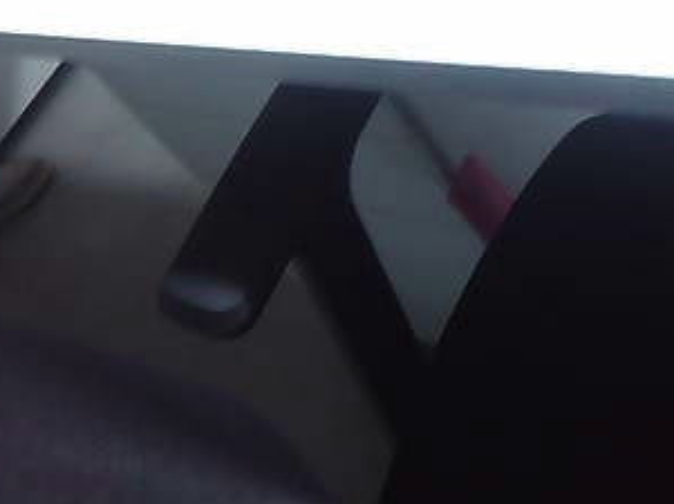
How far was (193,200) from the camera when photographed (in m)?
1.81

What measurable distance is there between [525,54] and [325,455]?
3.251 ft

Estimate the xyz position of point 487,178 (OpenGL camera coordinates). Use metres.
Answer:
(0.136, 0.066, -0.916)

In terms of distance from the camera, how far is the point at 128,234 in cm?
185.4

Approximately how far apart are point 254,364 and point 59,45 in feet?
2.96

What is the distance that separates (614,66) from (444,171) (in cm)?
51.4

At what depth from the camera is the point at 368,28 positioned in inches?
17.73

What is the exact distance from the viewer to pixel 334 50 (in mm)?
454

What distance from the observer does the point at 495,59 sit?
395mm

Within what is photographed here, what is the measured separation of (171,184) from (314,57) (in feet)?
4.74

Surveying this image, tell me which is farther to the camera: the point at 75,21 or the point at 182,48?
the point at 75,21

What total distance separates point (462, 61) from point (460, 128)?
0.47 m

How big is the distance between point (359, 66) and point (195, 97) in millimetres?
548

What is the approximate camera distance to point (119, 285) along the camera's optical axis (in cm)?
177.7

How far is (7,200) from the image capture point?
6.838 ft

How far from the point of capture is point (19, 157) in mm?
2181

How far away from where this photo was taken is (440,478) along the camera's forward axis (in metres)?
0.61

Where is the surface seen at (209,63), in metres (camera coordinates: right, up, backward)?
(-0.066, 0.097, -0.525)

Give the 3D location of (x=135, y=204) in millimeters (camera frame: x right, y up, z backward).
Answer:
(-363, 88, -1899)
